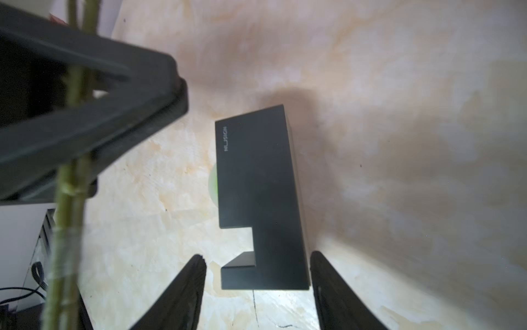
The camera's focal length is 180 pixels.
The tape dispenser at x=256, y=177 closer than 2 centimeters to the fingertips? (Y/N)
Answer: N
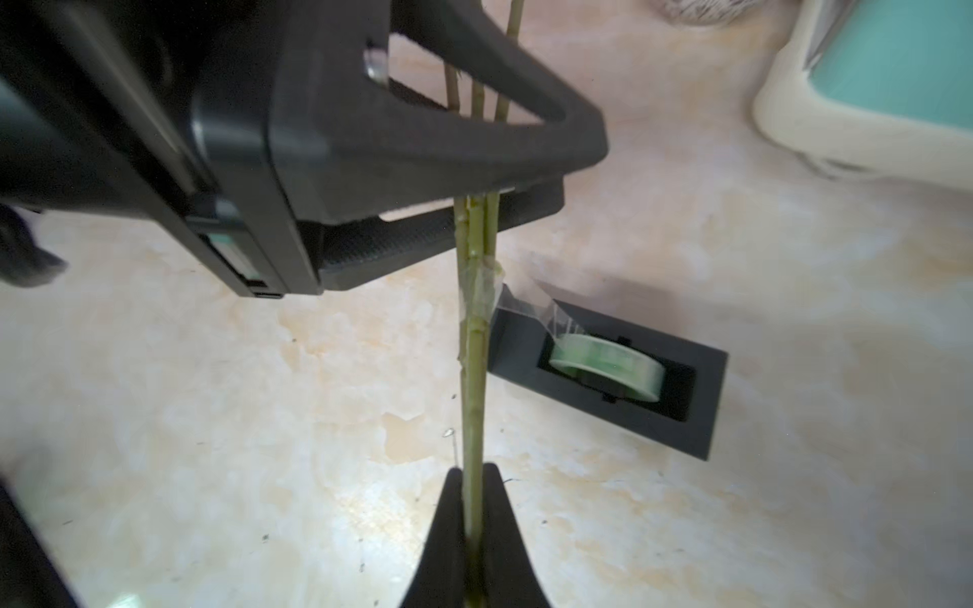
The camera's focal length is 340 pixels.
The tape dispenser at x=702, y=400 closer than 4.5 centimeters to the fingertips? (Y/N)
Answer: N
